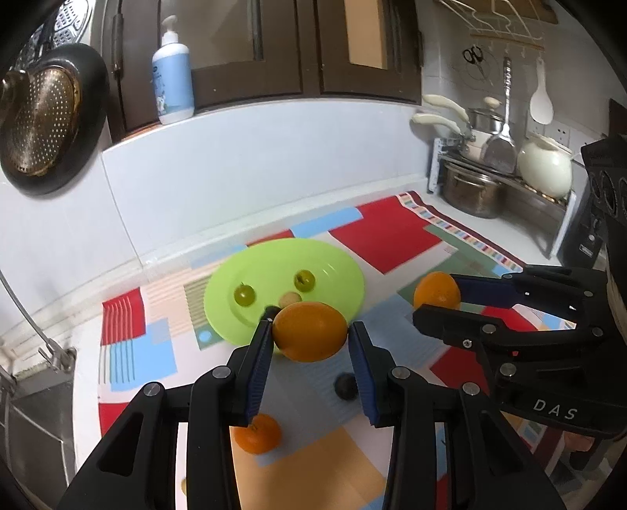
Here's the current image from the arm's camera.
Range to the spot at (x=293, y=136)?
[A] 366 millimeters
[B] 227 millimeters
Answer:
[A]
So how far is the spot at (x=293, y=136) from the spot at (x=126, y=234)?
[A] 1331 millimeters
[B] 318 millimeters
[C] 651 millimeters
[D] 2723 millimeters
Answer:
[B]
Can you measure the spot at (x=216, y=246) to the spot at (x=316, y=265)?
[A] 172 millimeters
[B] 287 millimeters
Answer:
[A]
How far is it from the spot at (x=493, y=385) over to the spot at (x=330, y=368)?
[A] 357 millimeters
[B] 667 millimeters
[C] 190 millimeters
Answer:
[C]
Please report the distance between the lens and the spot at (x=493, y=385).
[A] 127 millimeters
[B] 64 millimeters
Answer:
[B]
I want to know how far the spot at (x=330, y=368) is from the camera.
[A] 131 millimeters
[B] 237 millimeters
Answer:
[B]
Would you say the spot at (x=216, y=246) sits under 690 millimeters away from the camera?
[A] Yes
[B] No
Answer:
[A]
